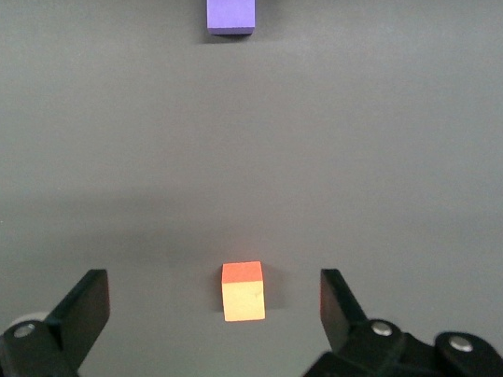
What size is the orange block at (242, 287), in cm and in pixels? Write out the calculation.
Actual size ~ 8.4 cm
Opposite edges: (241, 263), (244, 320)
Size in the image = sqrt((244 - 241)**2 + (320 - 263)**2) = 57 px
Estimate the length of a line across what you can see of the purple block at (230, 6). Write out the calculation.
Actual size ~ 6.2 cm
Opposite edges: (206, 6), (255, 6)
Size in the image = 255 - 206 = 49 px
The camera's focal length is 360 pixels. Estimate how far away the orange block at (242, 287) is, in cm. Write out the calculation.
Distance from the camera = focal length * actual size / size in the image = 360 * 8.4 / 57 = 53.1 cm
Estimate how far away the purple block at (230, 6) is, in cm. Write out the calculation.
Distance from the camera = focal length * actual size / size in the image = 360 * 6.2 / 49 = 45.6 cm
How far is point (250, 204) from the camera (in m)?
0.566
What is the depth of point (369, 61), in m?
0.527
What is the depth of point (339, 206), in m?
0.565
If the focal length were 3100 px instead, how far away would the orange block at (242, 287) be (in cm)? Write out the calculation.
Distance from the camera = focal length * actual size / size in the image = 3100 * 8.4 / 57 = 456.8 cm
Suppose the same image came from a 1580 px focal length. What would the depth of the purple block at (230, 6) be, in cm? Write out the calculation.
Distance from the camera = focal length * actual size / size in the image = 1580 * 6.2 / 49 = 199.9 cm
